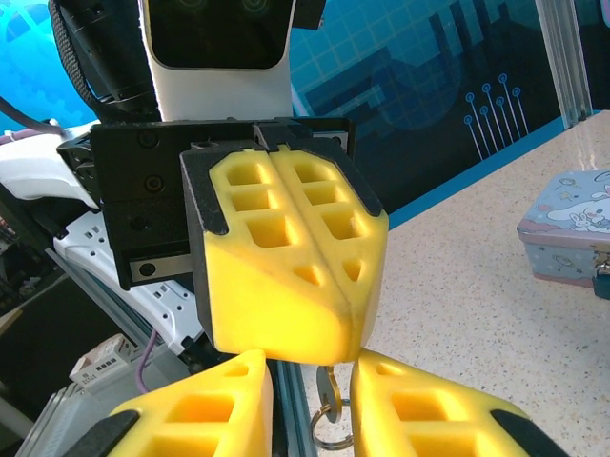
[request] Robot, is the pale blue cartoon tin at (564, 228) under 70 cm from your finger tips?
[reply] yes
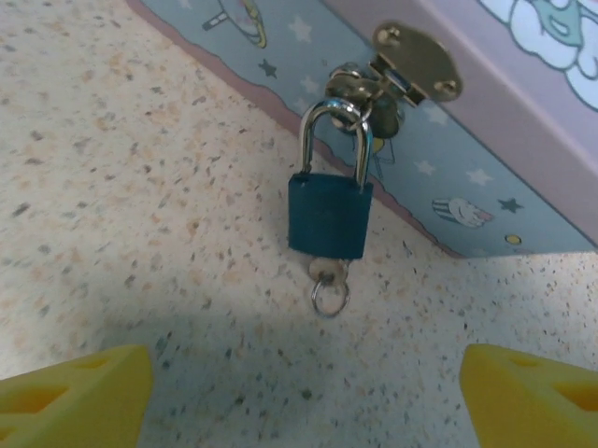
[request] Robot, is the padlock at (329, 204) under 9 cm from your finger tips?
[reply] yes
